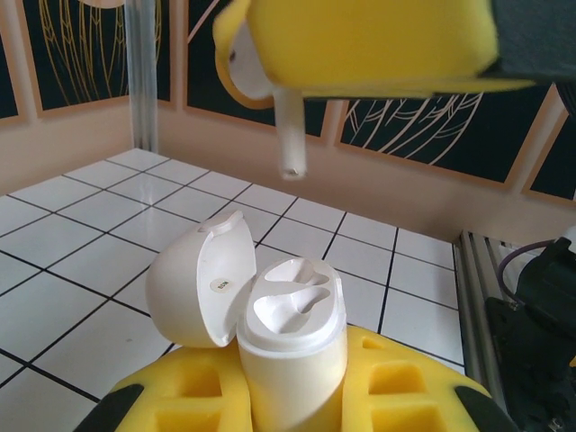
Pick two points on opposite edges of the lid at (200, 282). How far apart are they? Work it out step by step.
Physical span ≈ 2.4 cm
Edges: (200, 225), (200, 346)
Apparent span = 346 - 225 = 121 px
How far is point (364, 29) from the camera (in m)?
0.057
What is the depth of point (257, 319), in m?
0.065
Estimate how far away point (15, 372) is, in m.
0.315
